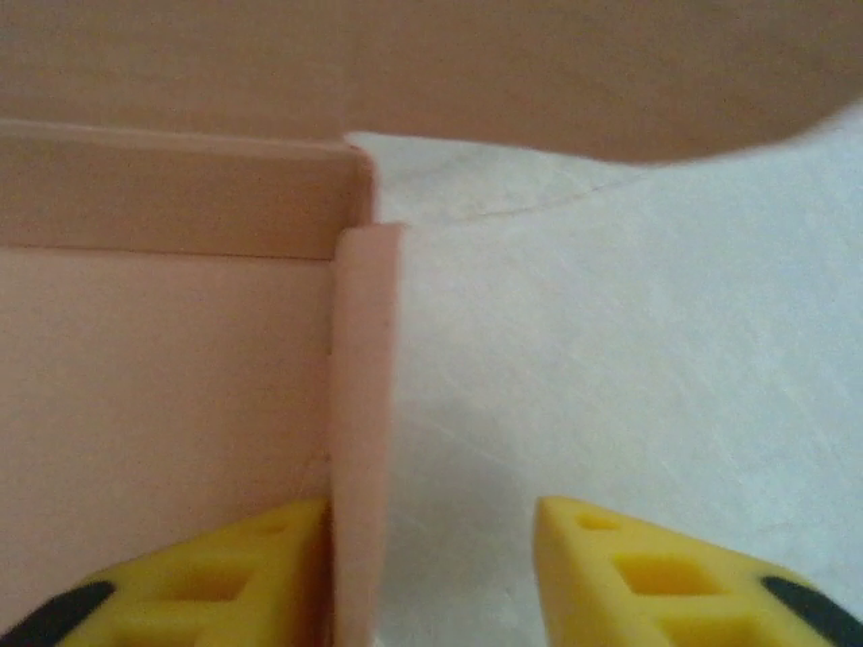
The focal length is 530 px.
To face the lid head-on, the hand should translate 1.5 in right and 2.8 in up.
In the left-right direction, the salmon-orange thin-card paper box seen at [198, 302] is displaced from the claw by 1.6 in left.
As shown by the wrist cam, the gripper reaches the salmon-orange thin-card paper box in aim by moving up.
In the gripper's forward direction, the gap from the tips to the salmon-orange thin-card paper box measures 0.7 in.
The depth at the lid is 4.3 in.
